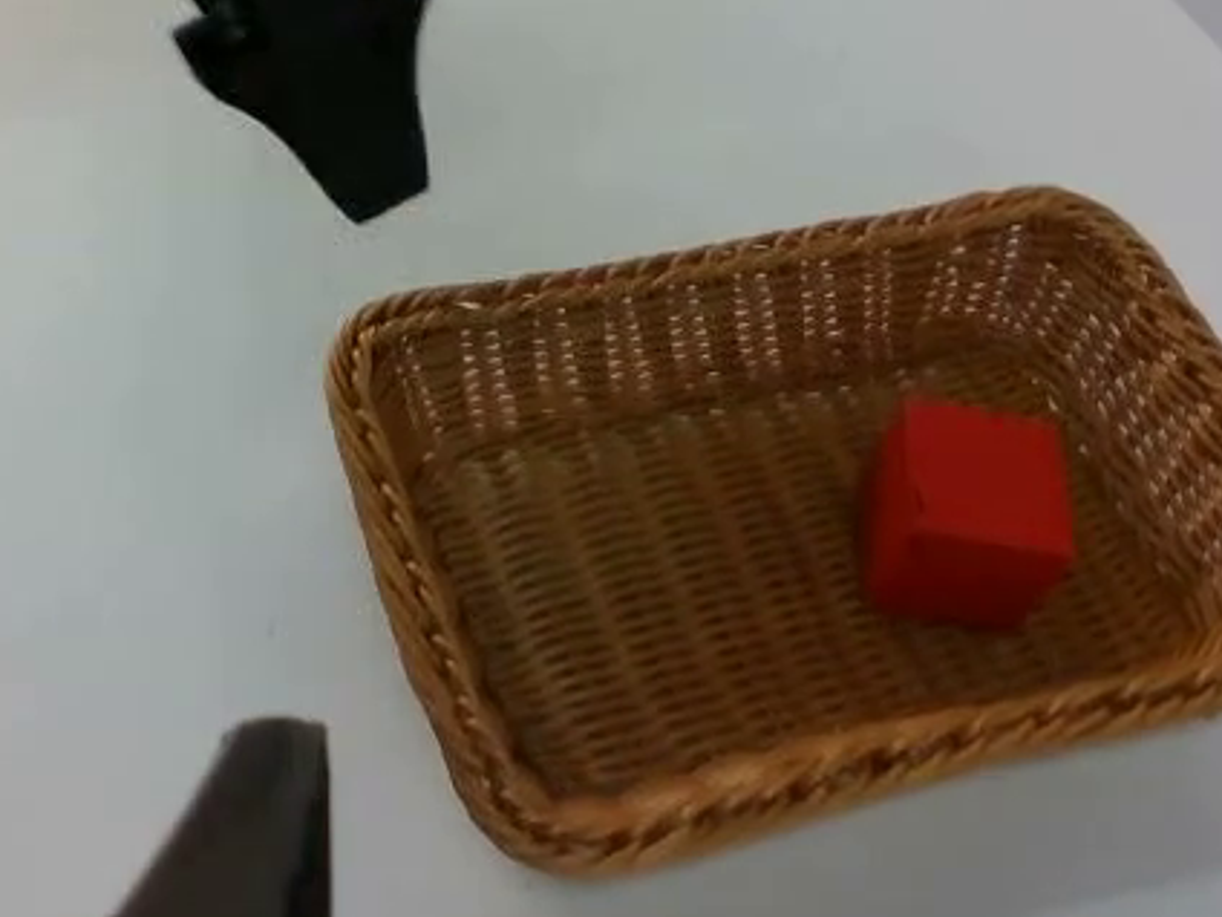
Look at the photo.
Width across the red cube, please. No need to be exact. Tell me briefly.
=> The width across the red cube works out to 63mm.
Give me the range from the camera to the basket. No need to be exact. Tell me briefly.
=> The basket sits 603mm from the camera.
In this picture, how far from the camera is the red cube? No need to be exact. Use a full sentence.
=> The camera's distance to the red cube comes out to 537mm.
